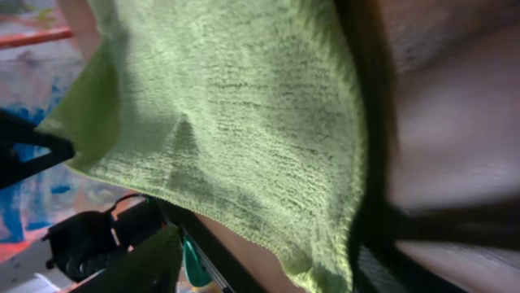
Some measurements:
**would 100 mm of forward travel leave the gripper short of the green cloth near column 208, row 115**
No

**Q: lateral offset of the green cloth near column 208, row 115 from the end effector's fingertips. Give it in millimeters.**
Left by 27 mm

**In the gripper's frame of reference, is the green cloth near column 208, row 115 up or down from the jaws' axis, and how much in millimeters?**
Up by 26 mm

